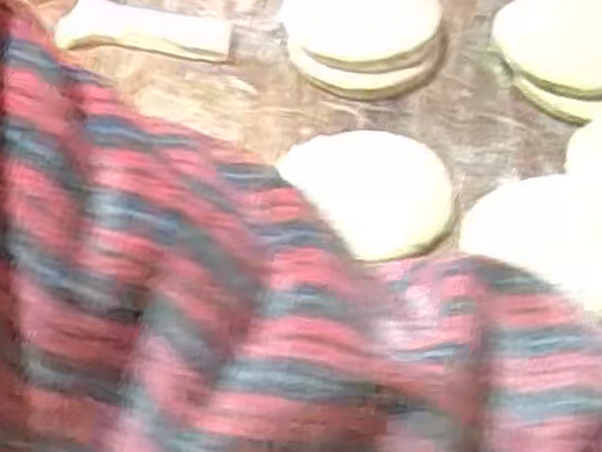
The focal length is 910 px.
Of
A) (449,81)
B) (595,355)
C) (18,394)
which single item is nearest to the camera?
(18,394)

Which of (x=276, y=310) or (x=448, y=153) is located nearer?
(x=276, y=310)

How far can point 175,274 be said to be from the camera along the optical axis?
207 mm

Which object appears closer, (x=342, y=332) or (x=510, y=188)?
(x=342, y=332)

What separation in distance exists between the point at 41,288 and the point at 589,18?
13.88 inches

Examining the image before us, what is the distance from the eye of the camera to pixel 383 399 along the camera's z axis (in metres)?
0.212

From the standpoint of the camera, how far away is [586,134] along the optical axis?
1.401ft

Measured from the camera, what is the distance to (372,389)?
0.210 m

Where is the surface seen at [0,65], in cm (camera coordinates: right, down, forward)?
(-6.5, -3.5, 20.1)

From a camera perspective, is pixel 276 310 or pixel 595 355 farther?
pixel 595 355

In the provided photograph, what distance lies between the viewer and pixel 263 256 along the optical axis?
22.5cm

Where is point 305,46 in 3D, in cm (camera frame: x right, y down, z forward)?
(0.2, -9.3, 47.3)

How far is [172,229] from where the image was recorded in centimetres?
20.6

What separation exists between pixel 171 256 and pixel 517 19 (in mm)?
323

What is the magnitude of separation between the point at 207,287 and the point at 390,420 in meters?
0.053

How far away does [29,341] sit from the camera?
7.81 inches

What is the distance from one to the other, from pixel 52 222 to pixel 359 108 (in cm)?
28.1

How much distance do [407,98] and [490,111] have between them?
0.043 meters

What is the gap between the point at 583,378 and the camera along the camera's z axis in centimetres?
23.6

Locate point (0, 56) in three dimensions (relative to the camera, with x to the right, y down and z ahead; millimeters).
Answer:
(-65, -37, 200)

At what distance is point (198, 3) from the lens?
52.3 centimetres

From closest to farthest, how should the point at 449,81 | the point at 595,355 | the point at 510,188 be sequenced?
1. the point at 595,355
2. the point at 510,188
3. the point at 449,81

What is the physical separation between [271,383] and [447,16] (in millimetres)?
328
